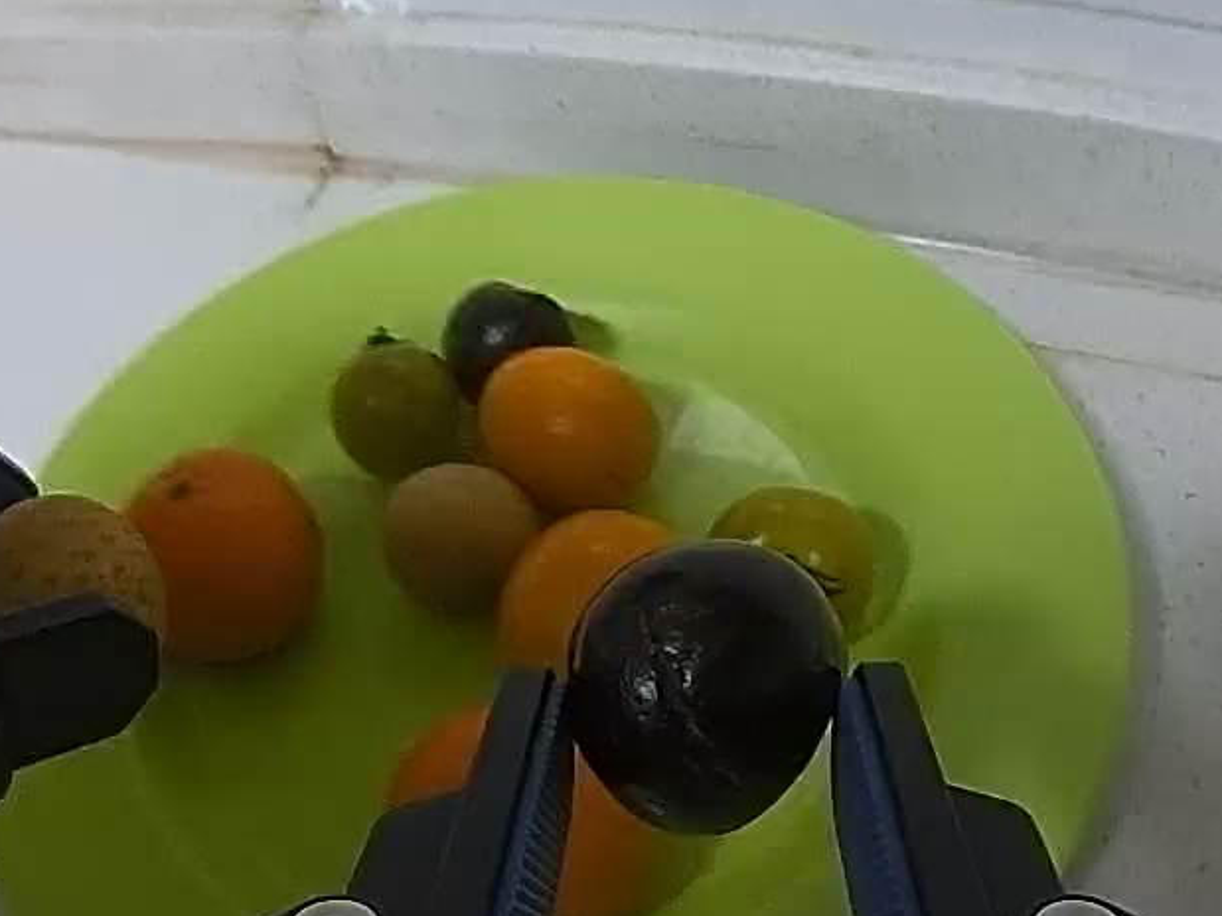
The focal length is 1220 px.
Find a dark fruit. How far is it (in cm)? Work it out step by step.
Position in the image: (699, 703)
Edge pixels: (603, 779), (806, 576)
Size in pixels = sqrt((806 - 603)^2 + (779 - 576)^2) = 287 px
True size ≈ 2.8 cm
Depth = focal length * true size / size in pixels = 1220 * 2.8 / 287 = 11.9 cm
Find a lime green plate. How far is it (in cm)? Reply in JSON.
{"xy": [798, 346], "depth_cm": 25.2}
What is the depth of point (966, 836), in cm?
9.1
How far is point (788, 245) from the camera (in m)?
0.266
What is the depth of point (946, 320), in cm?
24.4
